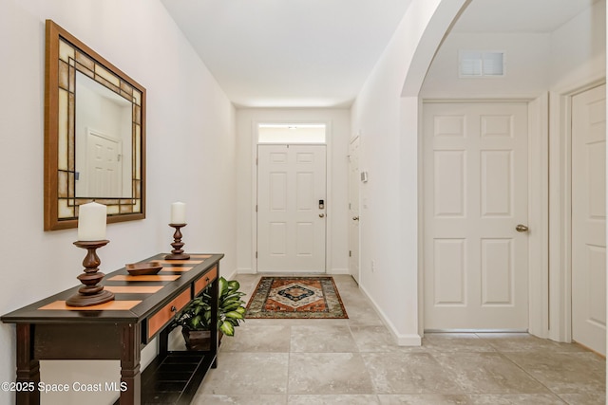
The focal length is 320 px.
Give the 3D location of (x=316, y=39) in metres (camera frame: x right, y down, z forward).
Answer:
(0.11, -1.35, 2.63)

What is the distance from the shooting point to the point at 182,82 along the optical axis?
2533mm

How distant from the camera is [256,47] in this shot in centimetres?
279

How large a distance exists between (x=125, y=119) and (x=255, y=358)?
5.55 ft

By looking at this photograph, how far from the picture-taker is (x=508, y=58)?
2.53 m

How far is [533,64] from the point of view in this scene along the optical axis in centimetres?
250

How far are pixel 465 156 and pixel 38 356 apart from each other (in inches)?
110

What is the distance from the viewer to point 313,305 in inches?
129

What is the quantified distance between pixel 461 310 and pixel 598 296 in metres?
0.89

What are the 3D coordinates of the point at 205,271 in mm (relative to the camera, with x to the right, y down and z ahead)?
(-534, 377, 1736)

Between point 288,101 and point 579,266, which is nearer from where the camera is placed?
point 579,266

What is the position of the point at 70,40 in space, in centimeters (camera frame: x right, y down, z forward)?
(-93, -64, 127)

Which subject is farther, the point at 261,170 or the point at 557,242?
the point at 261,170

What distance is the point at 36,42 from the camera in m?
1.13

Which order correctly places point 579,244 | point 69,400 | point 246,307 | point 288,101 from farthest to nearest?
1. point 288,101
2. point 246,307
3. point 579,244
4. point 69,400

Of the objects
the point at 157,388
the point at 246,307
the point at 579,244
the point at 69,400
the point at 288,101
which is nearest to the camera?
the point at 69,400

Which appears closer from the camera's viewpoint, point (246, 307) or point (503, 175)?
point (503, 175)

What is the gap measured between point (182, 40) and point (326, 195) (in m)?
2.82

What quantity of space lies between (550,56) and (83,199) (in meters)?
3.28

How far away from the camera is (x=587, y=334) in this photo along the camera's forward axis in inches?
91.1

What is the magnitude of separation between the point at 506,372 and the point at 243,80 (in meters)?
3.46

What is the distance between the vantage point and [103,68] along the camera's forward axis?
1486 mm

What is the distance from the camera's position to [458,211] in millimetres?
2605
